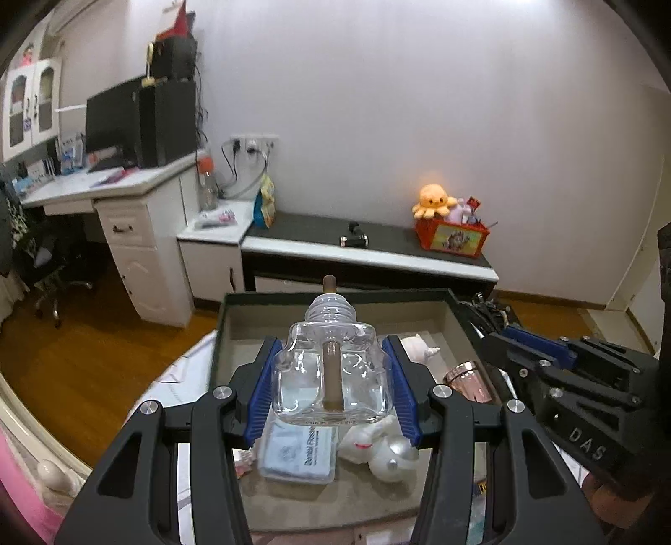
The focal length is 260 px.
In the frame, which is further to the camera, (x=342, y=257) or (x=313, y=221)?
(x=313, y=221)

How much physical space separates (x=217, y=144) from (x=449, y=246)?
4.057 ft

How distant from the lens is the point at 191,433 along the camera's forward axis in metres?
0.055

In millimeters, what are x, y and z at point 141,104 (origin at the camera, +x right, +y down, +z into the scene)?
(-732, -668, 635)

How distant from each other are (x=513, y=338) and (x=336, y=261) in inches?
34.85

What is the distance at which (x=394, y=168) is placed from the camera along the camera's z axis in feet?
3.719

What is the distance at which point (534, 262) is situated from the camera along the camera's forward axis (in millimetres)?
1384

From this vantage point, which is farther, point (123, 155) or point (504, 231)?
point (504, 231)

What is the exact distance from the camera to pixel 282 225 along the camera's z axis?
116.3 cm

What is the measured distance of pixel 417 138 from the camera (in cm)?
103.5

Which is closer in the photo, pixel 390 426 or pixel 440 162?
pixel 390 426

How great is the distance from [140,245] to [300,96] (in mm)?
920

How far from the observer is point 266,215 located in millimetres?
1117

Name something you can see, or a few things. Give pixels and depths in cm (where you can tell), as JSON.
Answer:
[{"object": "dental floss pack", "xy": [300, 455], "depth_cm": 16.2}, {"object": "clear glass bottle", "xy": [331, 369]}, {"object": "dark open box", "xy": [405, 296], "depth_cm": 30.6}, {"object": "pink metal cup", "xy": [468, 380], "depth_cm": 22.0}]

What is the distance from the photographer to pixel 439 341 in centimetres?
31.2

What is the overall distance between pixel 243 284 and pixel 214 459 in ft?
3.662

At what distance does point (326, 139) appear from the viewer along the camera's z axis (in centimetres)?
106.8

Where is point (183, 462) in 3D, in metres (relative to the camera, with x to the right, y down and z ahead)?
(-0.130, 0.168, 0.158)
